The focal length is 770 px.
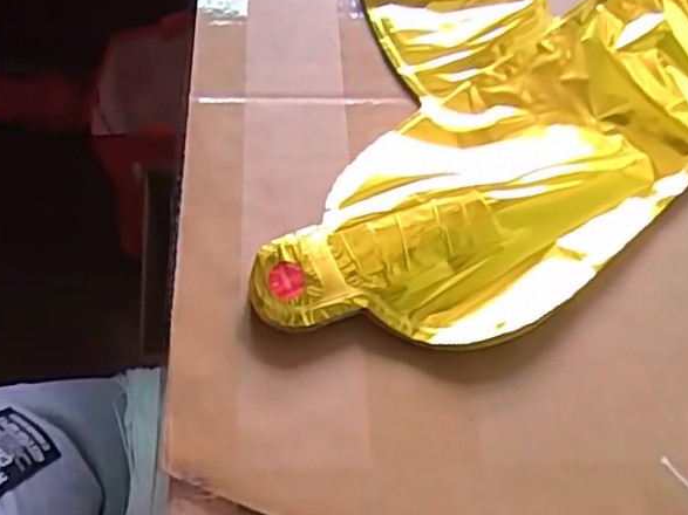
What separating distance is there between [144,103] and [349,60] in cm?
74.6

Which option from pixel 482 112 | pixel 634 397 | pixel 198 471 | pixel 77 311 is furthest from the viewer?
pixel 77 311

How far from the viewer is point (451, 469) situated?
303mm

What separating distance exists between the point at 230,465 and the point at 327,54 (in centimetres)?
21.2

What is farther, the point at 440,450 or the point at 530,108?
the point at 530,108

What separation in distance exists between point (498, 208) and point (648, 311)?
74 millimetres

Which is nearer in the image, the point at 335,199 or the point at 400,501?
the point at 400,501

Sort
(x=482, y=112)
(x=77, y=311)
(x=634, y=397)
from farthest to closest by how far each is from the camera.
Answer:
1. (x=77, y=311)
2. (x=482, y=112)
3. (x=634, y=397)

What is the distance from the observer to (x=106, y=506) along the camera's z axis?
460 mm

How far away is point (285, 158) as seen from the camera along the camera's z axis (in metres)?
0.362

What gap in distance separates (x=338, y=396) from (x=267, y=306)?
0.148ft

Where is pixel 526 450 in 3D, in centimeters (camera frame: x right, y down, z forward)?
(6.8, 7.2, 31.0)

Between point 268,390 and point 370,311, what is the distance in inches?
2.06

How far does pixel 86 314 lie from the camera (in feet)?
4.415

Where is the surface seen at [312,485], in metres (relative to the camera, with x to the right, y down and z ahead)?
(-0.013, 0.084, 0.295)

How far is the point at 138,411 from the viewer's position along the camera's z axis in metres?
0.513

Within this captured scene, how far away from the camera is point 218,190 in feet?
1.166

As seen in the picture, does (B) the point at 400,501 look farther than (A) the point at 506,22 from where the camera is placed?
No

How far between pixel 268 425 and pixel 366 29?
0.706 ft

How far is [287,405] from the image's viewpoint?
308 mm

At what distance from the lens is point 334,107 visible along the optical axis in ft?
1.250

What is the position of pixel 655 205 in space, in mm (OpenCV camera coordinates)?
(138, -24, 361)

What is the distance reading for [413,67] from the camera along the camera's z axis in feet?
1.319
